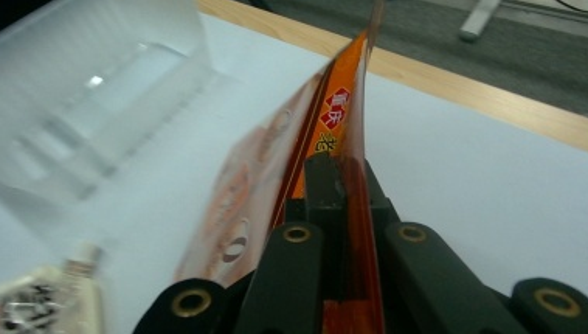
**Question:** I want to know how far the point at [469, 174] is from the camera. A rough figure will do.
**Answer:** 29 centimetres.

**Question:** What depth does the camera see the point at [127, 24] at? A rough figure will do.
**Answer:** 41 centimetres.

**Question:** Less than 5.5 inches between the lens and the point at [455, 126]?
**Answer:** No.

